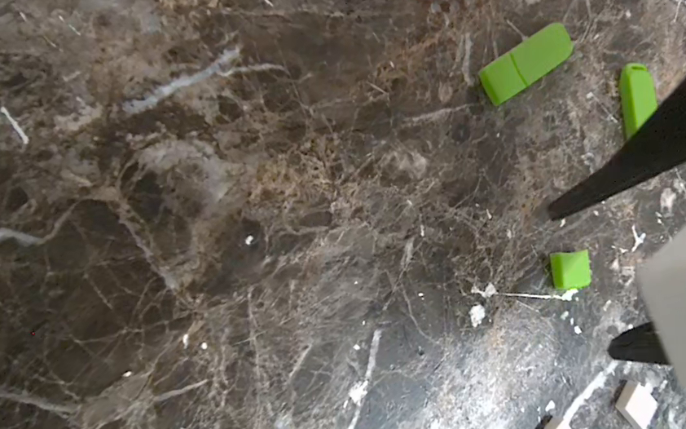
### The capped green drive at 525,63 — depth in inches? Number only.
10.3

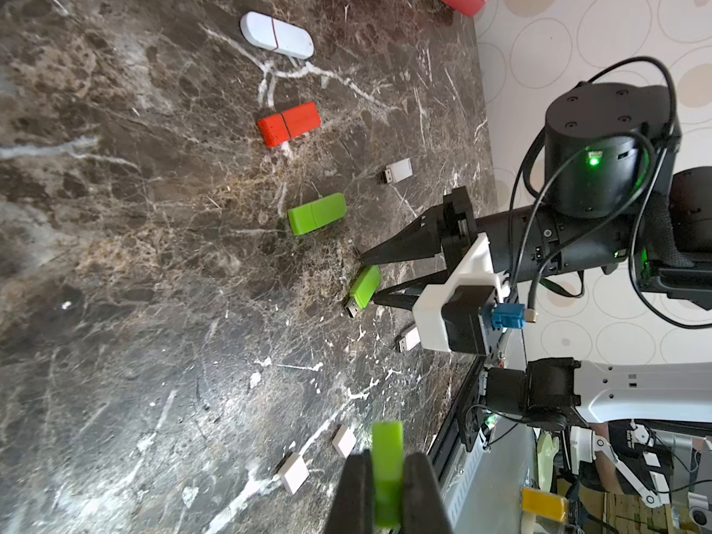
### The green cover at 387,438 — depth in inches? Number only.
3.7

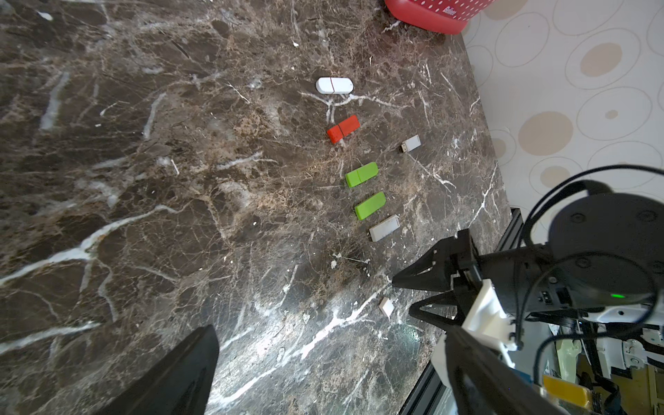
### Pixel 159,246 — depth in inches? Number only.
7.2

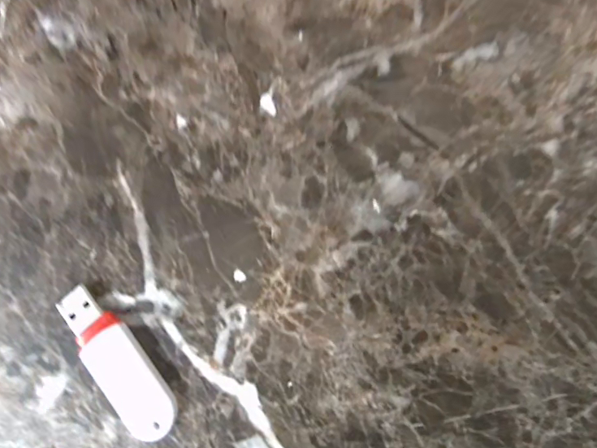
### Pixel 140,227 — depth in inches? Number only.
7.5

